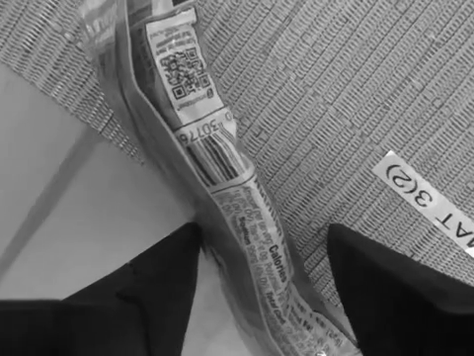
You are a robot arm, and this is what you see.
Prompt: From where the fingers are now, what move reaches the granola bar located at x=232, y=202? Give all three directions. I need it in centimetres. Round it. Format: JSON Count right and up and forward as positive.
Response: {"right_cm": -1, "up_cm": 2, "forward_cm": -2}

